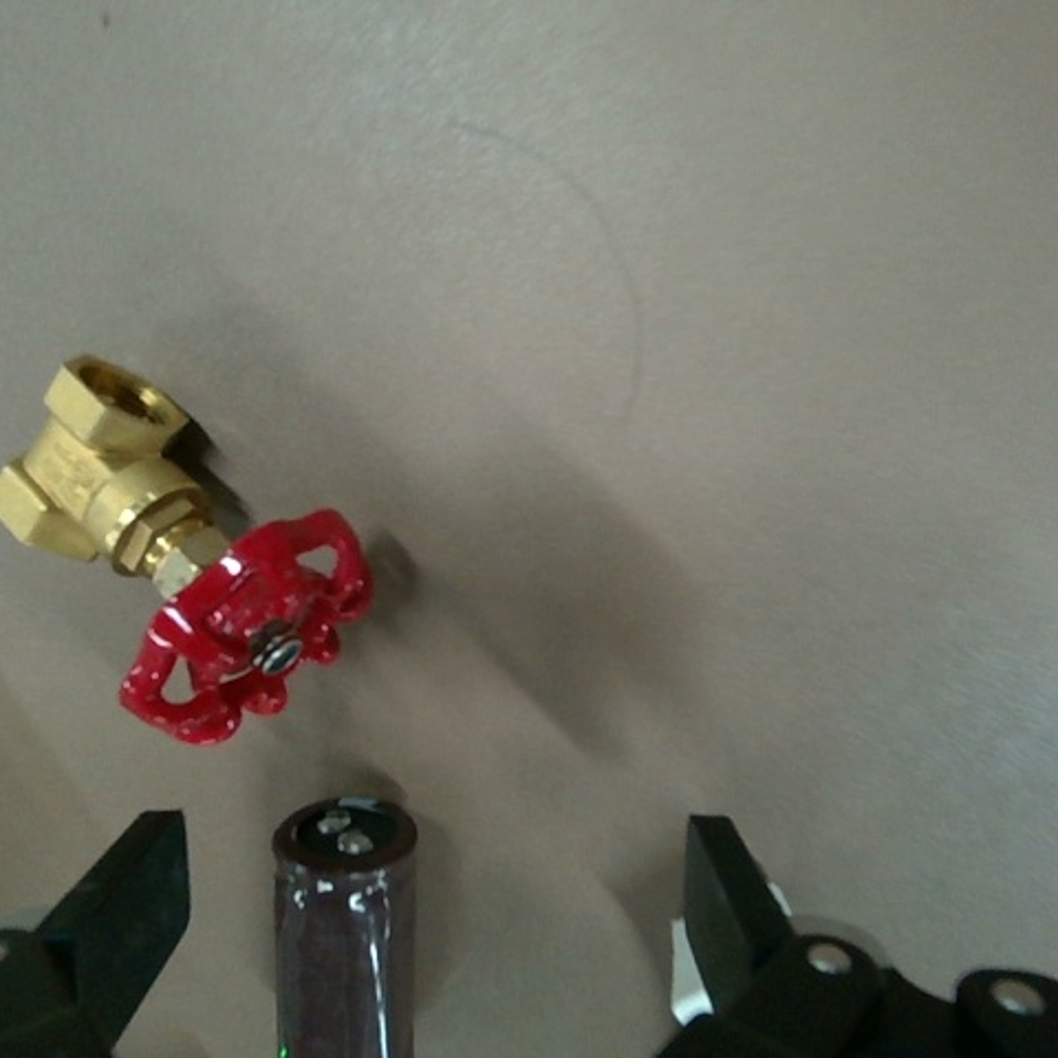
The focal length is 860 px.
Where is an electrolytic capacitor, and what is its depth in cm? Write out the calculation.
Location: (342, 849)
Endpoints: (276, 927), (413, 927)
Apparent span = 413 − 276 = 137 px
True span ≈ 2.8 cm
Distance = focal length × true span ÷ apparent span = 860 × 2.8 ÷ 137 = 17.6 cm
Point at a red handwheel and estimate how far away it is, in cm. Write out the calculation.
Location: (258, 616)
Endpoints: (148, 721), (358, 540)
Apparent span = √((358 − 148)² + (721 − 540)²) = 277 px
True span ≈ 4.8 cm
Distance = focal length × true span ÷ apparent span = 860 × 4.8 ÷ 277 = 14.9 cm
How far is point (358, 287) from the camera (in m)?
0.171
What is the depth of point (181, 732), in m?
0.149
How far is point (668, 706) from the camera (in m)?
0.178
